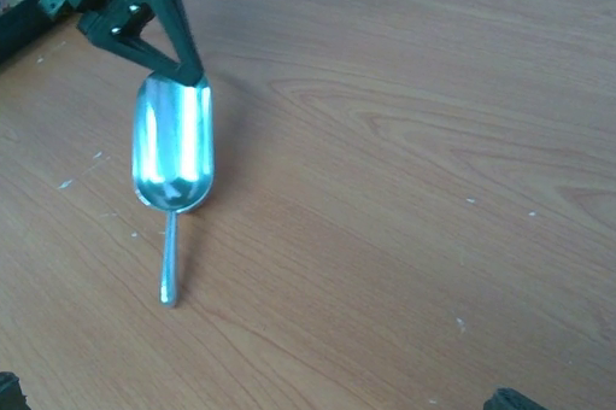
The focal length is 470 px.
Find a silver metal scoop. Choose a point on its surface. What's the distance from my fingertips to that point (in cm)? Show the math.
Where the fingertips would meet: pixel (257, 409), depth ≈ 9.5 cm
Silver metal scoop: pixel (172, 151), depth ≈ 34.7 cm
Ahead = object depth - fingertip depth = 34.7 - 9.5 = 25.2 cm
Right of the fingertips ≈ -6.0 cm
Down from the fingertips ≈ -10.0 cm
Straight-line distance = √(ahead² + right² + down²) = √(25.2² + (-6.0)² + (-10.0)²) = 27.8 cm
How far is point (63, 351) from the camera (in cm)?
32.0
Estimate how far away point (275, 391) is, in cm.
26.9
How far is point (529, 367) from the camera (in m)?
0.24
